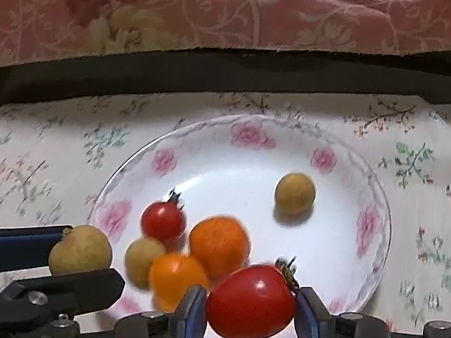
How far does the longan near (80,249) sit from the small tomato near (163,218)? (Unit: inches) Digits only. -> 3.5
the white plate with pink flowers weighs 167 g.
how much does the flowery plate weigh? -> 167 g
Give me the width of the small tomato near (163,218), please. (Unit: inches) Digits only. -> 1.1
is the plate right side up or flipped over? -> right side up
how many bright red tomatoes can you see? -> there are two bright red tomatoes.
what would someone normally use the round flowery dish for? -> it's normally used for serving or holding food.
